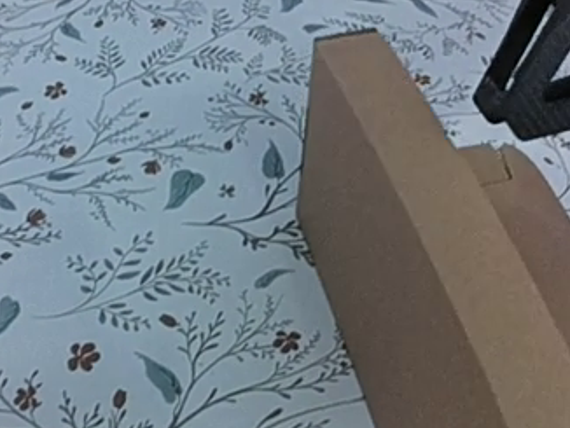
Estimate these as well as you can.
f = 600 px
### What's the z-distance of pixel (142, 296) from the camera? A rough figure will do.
308 mm

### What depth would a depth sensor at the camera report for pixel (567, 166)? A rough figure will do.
427 mm

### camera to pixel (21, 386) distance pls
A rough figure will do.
265 mm

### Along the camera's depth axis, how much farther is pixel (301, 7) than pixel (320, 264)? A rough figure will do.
169 mm

